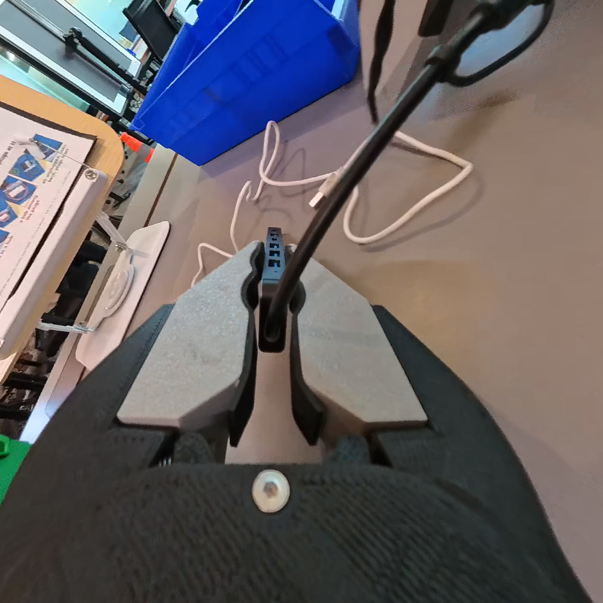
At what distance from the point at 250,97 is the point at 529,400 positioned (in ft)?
1.088

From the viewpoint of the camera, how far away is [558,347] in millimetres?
127

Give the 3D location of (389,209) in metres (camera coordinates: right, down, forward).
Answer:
(0.054, -0.060, 0.196)

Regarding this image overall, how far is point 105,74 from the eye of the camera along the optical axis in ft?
2.376

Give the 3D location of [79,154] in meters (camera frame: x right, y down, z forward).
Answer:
(-0.249, -0.167, 0.311)

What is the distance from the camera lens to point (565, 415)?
0.395 ft

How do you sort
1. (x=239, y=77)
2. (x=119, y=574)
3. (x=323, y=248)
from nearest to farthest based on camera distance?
(x=119, y=574), (x=323, y=248), (x=239, y=77)

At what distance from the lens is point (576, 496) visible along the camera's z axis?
113mm

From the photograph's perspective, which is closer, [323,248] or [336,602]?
[336,602]

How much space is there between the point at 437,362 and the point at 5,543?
0.290ft

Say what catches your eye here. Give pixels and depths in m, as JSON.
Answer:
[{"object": "slim dark hub", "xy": [272, 267], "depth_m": 0.122}, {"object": "bare grey table", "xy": [505, 305], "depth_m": 0.142}]

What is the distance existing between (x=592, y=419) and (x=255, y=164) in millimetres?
324

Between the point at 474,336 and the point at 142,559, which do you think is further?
the point at 474,336

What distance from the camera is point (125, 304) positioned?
0.414 metres

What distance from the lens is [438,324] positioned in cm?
15.5

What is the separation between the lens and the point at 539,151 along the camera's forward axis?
0.153m

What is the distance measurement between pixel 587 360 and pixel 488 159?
107 mm

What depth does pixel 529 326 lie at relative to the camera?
0.442ft
